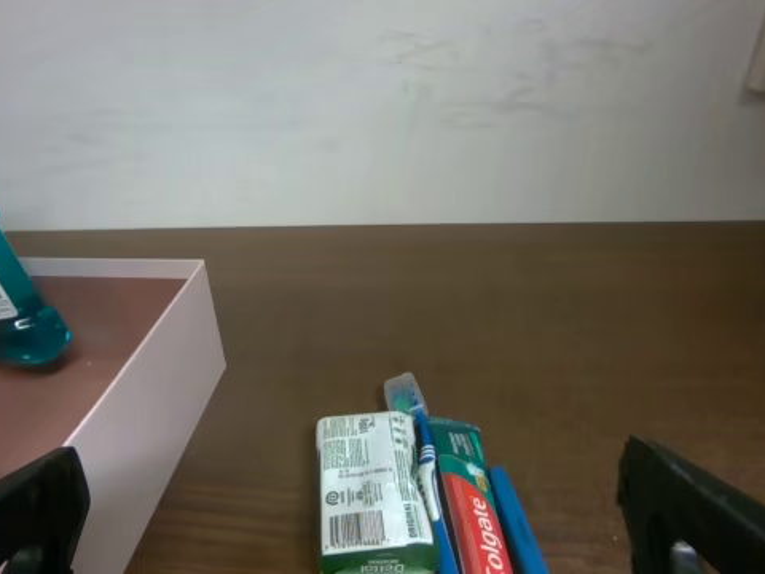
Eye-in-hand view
<question>how far ahead of the gripper tips is the blue toothbrush located at [404, 396] along its axis
Roughly is fine. Spell it out.</question>
<answer>eight inches</answer>
<question>Report the distance the red toothpaste pack located at [482, 544] lies ahead of the fingertips along the gripper's heading. Roughly is fine. Spell it out.</question>
<answer>four inches</answer>
<question>Q: in the gripper's frame, how should the end effector translate to align with the red toothpaste pack located at [482, 544]? Roughly is fine. Spell it out.</question>
<answer>three inches to the right and six inches down</answer>
<question>Say whether the arm needs to shift left or right to align with the blue toothbrush located at [404, 396].</question>
<answer>right</answer>
